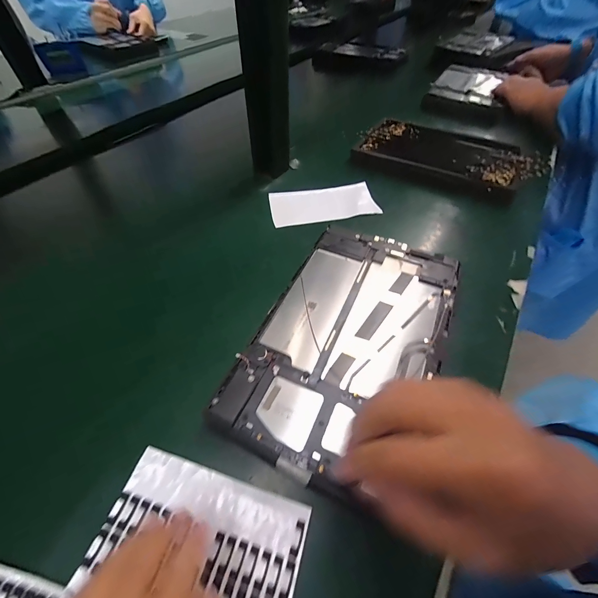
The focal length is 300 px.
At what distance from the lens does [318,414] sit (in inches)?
8.49

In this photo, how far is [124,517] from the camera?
0.644 ft

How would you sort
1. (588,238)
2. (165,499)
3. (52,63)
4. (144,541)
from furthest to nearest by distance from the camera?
(52,63) > (588,238) > (165,499) > (144,541)

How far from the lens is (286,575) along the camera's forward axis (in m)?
0.181

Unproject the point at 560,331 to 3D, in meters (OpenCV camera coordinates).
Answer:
(0.838, 0.104, 0.951)

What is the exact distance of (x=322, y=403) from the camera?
22.0 centimetres

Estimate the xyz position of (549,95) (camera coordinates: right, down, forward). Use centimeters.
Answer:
(43.9, -35.6, 51.8)

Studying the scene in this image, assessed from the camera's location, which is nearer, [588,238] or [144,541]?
[144,541]

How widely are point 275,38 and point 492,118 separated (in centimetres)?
48.0

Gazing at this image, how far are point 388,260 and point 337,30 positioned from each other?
127.0 centimetres

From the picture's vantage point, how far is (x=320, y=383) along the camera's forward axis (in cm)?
22.9

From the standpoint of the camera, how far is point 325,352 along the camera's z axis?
240 mm

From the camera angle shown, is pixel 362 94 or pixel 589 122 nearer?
pixel 589 122

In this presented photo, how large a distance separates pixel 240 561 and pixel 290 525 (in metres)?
0.036

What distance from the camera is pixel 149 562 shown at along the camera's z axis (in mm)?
133

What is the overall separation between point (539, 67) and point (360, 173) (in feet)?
1.916

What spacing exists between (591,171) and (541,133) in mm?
120

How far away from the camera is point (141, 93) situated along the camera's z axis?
1.119m

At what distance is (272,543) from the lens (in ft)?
0.624

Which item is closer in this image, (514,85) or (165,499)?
(165,499)

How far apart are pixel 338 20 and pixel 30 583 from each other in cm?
155.4

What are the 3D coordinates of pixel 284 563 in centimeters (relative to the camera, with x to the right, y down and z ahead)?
(-0.9, 16.4, 18.4)

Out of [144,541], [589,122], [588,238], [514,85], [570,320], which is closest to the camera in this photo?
[144,541]
